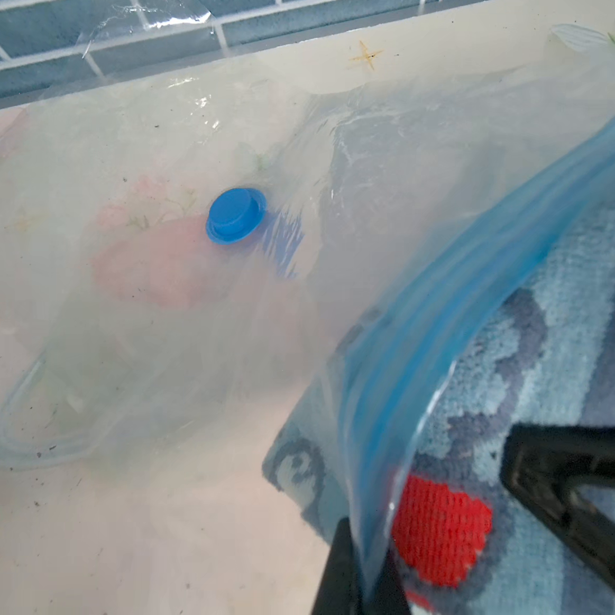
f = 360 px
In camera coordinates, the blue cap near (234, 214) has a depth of 27.9 cm.
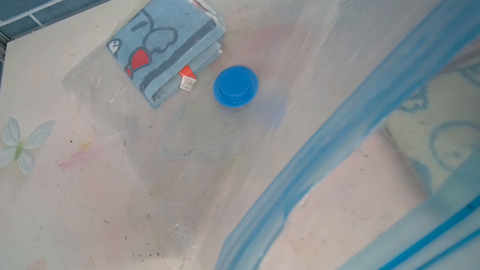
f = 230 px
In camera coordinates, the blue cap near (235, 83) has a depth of 28.4 cm.
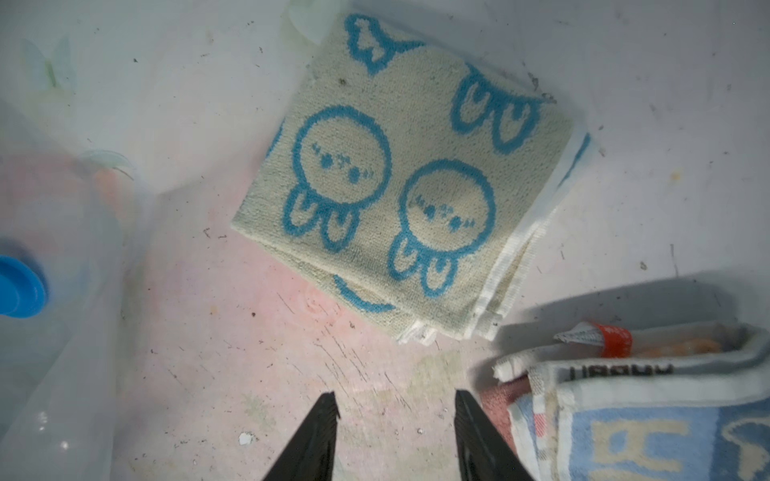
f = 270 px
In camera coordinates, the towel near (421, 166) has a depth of 13.6 cm.
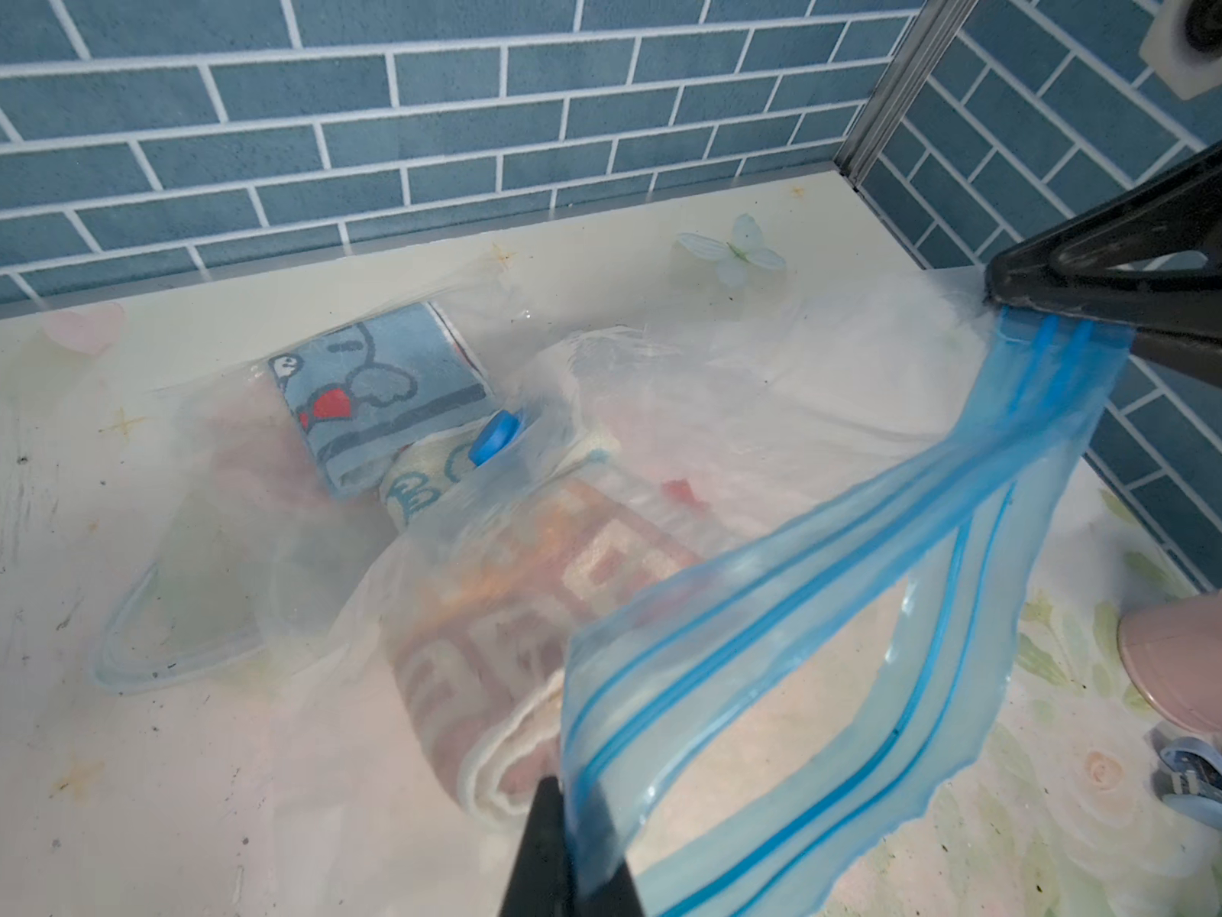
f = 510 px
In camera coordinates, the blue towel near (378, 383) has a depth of 39.0 cm.
